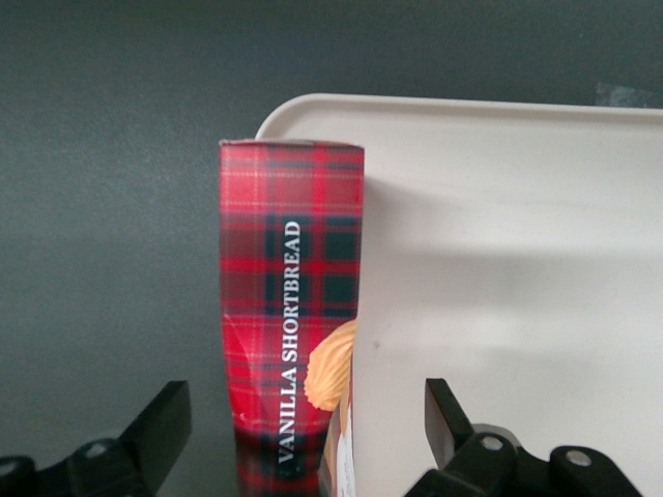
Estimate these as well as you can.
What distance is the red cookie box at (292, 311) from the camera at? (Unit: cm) approximately 11.1 cm
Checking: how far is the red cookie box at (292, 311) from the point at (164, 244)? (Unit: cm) approximately 13.2 cm
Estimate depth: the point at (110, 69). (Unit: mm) approximately 205 mm
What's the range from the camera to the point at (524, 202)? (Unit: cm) approximately 21.5 cm
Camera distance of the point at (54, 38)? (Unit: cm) approximately 20.3 cm
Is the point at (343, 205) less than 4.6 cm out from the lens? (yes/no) no
